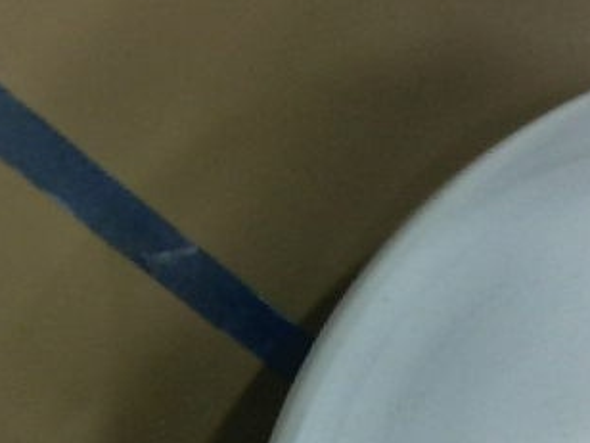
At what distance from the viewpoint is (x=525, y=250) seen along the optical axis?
0.20 meters

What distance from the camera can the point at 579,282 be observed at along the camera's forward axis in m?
0.20

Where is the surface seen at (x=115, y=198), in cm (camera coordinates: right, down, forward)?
(-3.3, -0.4, 16.3)

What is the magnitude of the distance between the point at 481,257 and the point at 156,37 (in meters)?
0.08

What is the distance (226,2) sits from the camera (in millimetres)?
165

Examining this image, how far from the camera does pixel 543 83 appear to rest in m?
0.20

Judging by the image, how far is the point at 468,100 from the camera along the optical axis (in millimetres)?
189

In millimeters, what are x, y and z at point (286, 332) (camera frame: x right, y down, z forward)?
(-2, 23, 182)

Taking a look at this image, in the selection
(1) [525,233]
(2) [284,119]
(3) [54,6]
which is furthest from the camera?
(1) [525,233]

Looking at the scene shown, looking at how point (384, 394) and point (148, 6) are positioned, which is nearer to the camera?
point (148, 6)

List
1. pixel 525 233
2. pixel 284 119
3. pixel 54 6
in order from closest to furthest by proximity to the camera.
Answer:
pixel 54 6, pixel 284 119, pixel 525 233

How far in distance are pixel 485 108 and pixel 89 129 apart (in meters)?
0.08

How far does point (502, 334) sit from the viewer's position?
0.20m

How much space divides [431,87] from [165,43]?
5.6 centimetres

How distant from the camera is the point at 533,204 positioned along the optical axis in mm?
190

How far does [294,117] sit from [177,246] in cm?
3.4

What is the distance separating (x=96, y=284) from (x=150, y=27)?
0.158 feet

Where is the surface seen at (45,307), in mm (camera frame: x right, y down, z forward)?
(-47, 16, 162)

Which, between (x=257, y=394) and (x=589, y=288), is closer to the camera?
(x=257, y=394)

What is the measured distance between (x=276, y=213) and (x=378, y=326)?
31 millimetres

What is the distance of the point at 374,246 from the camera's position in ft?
0.61

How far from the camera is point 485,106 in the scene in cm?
19.0
